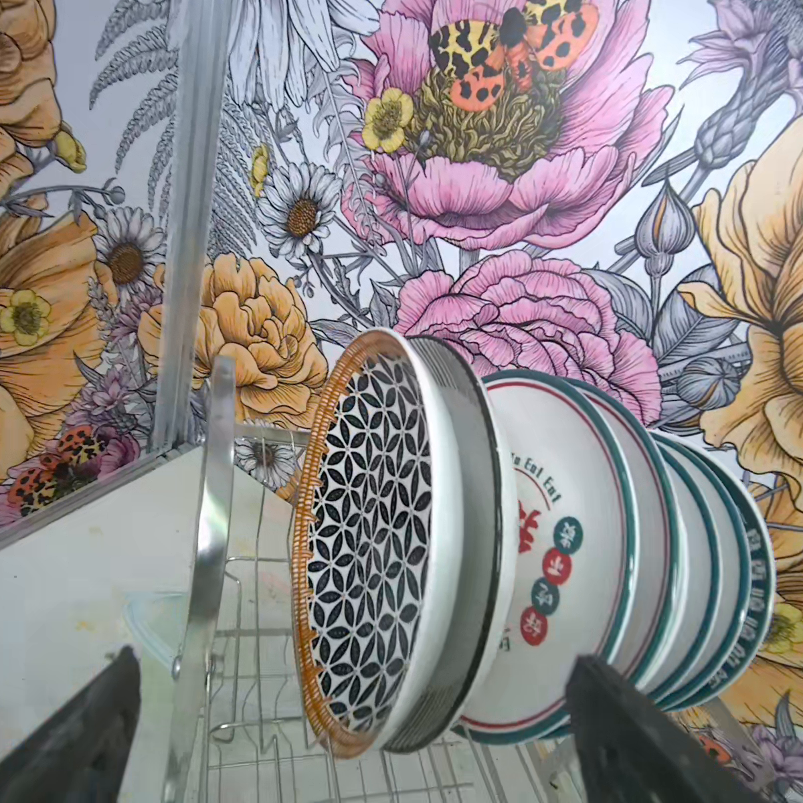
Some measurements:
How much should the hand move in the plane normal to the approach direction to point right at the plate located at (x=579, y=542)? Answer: Right: 117 mm / down: 66 mm.
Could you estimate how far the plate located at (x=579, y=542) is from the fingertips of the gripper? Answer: About 178 mm.
